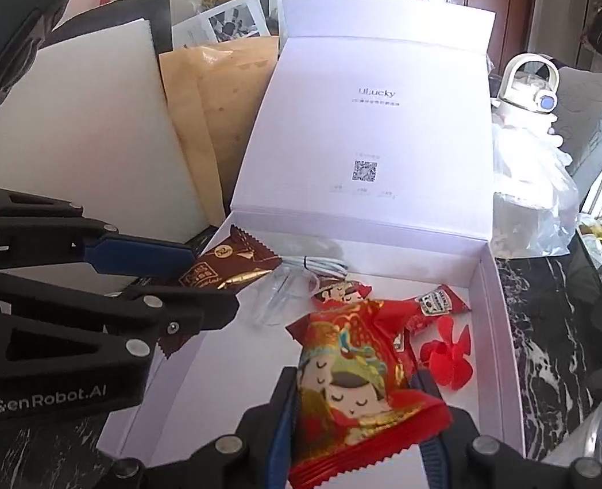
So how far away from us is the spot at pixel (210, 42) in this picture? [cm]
55.1 cm.

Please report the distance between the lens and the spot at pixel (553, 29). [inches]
86.5 in.

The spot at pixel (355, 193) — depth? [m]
0.288 m.

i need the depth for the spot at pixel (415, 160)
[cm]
28.6 cm.

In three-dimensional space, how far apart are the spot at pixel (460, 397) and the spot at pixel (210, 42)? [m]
0.647 m.

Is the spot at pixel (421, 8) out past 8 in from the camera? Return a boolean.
True

